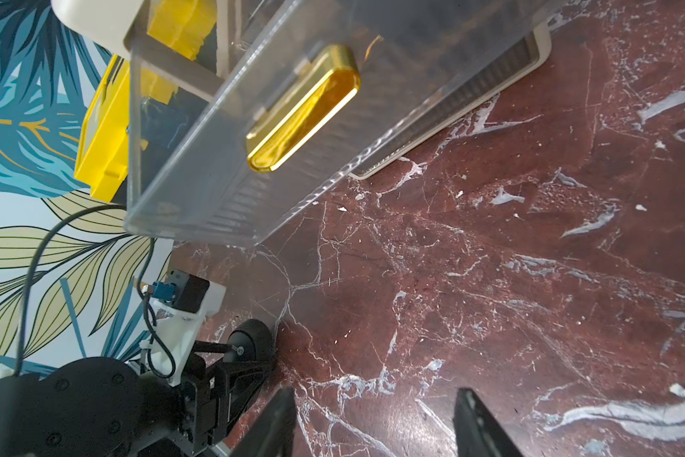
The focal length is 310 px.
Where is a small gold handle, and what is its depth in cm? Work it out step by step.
Location: (325, 88)
Edge pixels: (251, 168), (353, 56)
Span in pixels = sqrt((353 - 251)^2 + (168 - 56)^2) = 151 px
Physical span ≈ 4.9 cm
Distance from the camera = focal length * physical span / span in pixels = 310 * 4.9 / 151 = 10.1 cm
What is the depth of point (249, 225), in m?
0.16
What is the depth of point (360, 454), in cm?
29.0
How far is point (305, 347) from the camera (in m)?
0.36
